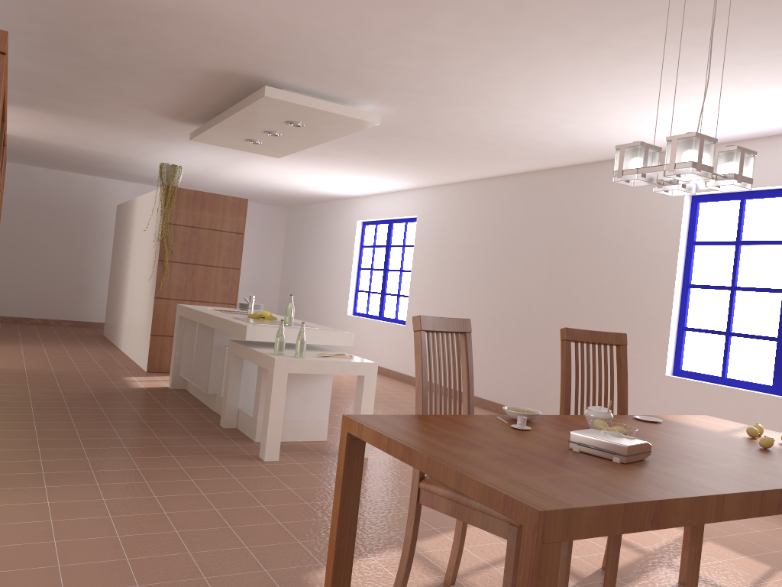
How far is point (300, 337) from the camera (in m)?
4.375
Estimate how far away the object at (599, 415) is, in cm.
234.1
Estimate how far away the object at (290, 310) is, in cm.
500.8
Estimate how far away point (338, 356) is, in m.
4.720
